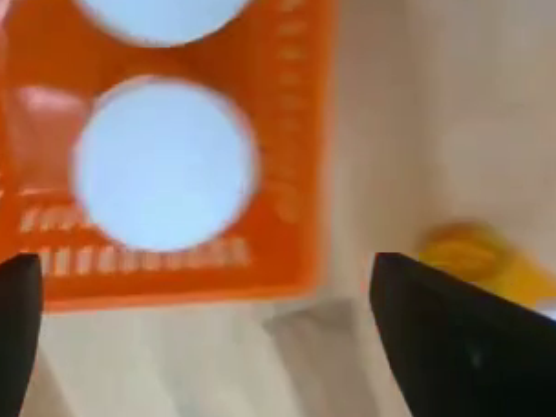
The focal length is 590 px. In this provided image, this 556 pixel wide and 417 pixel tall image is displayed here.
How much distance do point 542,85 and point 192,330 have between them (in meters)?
0.16

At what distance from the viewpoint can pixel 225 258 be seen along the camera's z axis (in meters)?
0.18

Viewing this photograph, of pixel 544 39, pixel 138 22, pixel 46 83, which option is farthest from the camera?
pixel 544 39

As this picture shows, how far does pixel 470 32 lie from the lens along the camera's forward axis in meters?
0.22

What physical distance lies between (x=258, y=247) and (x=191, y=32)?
2.95 inches

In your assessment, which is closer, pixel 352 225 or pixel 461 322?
pixel 461 322

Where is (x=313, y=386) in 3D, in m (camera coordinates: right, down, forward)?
(0.014, 0.078, 0.272)

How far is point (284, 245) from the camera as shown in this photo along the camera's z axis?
18.3 centimetres

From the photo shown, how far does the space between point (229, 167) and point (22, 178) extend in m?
0.10

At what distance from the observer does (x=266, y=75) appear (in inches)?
7.14

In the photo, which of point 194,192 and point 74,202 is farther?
point 74,202

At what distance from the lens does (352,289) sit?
0.834 ft

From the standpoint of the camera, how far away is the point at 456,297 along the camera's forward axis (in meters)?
0.09

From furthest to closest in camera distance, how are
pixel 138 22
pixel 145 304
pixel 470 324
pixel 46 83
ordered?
pixel 46 83
pixel 145 304
pixel 138 22
pixel 470 324

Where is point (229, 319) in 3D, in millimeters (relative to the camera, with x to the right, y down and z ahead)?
(-21, 46, 249)

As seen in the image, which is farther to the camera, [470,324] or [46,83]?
[46,83]

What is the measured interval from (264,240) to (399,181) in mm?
75

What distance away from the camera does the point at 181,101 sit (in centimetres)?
13.8

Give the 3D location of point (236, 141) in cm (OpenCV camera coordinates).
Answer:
(-1.0, -1.6, 14.6)

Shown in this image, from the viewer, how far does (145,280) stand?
17.4cm

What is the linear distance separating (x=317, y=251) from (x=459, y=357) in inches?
3.56

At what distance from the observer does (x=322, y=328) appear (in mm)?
260

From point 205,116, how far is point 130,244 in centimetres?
3.9
